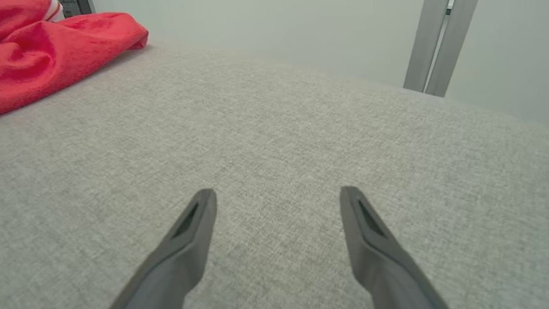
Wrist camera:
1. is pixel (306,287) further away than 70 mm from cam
Yes
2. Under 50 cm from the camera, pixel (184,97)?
Yes
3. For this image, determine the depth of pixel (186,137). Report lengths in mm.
Roughly 188 mm.
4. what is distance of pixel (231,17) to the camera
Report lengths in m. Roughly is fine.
Depth: 0.74 m.
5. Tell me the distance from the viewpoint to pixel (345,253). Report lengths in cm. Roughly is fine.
About 12 cm.
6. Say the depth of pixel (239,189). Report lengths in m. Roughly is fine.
I'd estimate 0.15 m.
